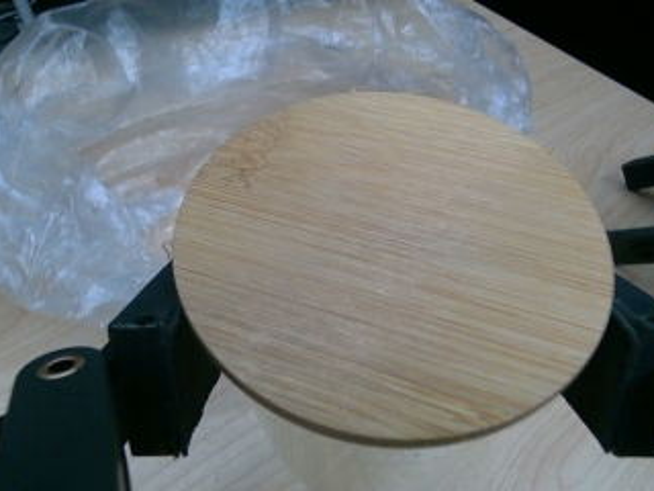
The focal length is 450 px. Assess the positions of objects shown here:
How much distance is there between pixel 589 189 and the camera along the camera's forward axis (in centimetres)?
34.9

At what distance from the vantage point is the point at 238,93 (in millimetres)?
316

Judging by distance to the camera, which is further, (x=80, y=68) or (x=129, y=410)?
(x=80, y=68)

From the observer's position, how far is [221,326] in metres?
0.064

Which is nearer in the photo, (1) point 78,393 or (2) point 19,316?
(1) point 78,393

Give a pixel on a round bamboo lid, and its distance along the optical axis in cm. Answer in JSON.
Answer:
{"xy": [395, 260], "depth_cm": 7.0}

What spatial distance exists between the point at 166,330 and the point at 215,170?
2.9 centimetres

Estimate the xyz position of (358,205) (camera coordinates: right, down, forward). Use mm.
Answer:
(5, -7, 76)

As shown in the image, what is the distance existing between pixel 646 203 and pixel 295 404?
39.1 centimetres

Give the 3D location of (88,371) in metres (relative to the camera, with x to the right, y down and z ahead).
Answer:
(-0.035, 0.019, 0.065)

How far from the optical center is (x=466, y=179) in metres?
0.080

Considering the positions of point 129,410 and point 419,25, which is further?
point 419,25

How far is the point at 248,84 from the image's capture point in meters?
0.318

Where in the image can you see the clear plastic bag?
(52, 174)

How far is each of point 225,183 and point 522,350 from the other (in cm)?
5.5

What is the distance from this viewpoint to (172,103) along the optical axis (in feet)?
0.909

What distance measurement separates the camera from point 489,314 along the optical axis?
0.065m

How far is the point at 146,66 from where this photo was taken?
259mm

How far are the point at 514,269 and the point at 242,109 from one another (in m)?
0.283
